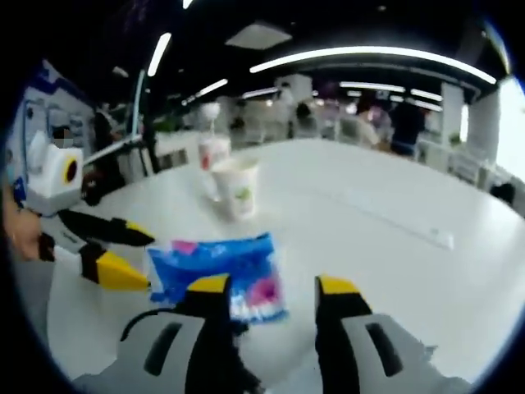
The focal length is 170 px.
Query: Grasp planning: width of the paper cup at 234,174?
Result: 5.4 centimeters.
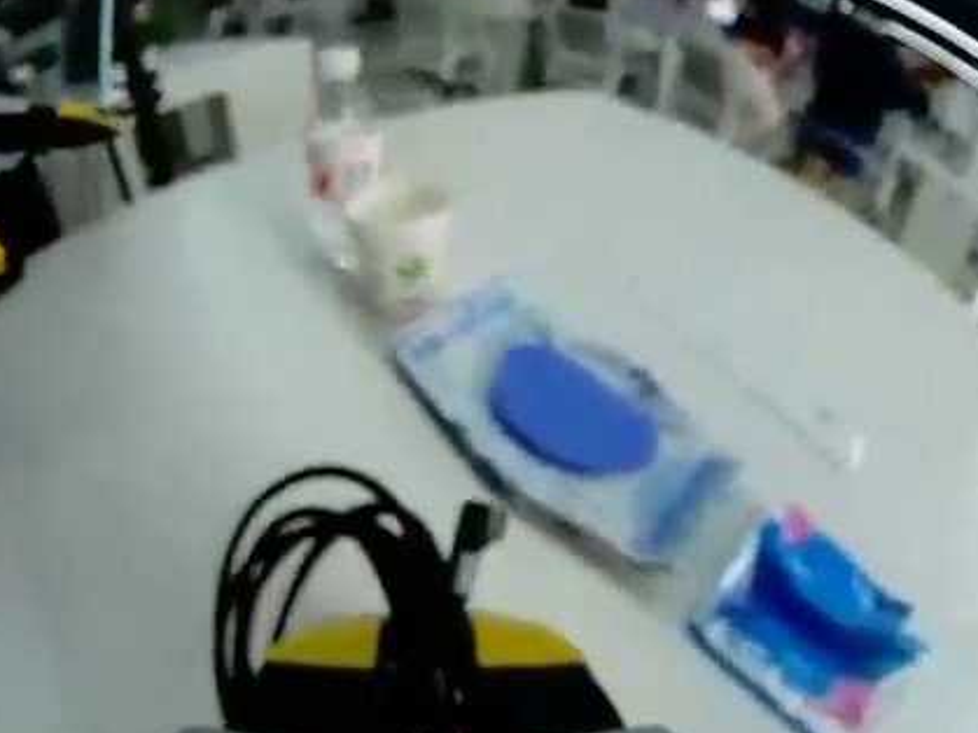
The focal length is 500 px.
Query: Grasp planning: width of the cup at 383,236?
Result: 5.9 centimeters.
